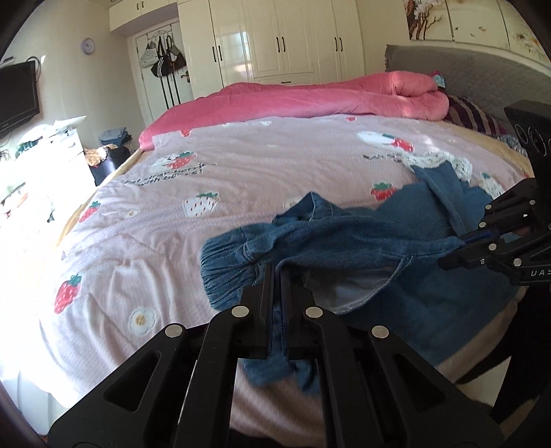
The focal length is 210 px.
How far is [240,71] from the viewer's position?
2.164 metres

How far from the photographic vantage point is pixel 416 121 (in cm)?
65.1

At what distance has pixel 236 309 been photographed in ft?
0.254

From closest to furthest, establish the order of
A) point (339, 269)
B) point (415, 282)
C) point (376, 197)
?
point (339, 269)
point (415, 282)
point (376, 197)

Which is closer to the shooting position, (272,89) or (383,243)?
(383,243)

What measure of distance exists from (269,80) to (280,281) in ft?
9.371

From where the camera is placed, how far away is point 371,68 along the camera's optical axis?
2224mm

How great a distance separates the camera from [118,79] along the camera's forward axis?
5.801ft

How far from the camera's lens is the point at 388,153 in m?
0.428

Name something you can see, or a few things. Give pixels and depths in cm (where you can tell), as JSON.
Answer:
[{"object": "rolled pink quilt", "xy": [344, 96], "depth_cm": 70.5}, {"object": "pink strawberry-print bedspread", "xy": [240, 192], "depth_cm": 35.2}, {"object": "grey headboard", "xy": [464, 69]}]

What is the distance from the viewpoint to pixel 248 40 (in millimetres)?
1894

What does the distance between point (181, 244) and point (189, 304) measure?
0.329ft

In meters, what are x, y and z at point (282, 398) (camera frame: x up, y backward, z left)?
(-0.134, -0.118, -0.006)

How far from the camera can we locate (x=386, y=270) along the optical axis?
0.122 m

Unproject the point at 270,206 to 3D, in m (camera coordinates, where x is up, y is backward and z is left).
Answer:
(0.020, -0.314, 0.007)

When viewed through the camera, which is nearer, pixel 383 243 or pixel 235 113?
pixel 383 243

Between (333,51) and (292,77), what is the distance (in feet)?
2.337

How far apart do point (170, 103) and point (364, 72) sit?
2.951 m
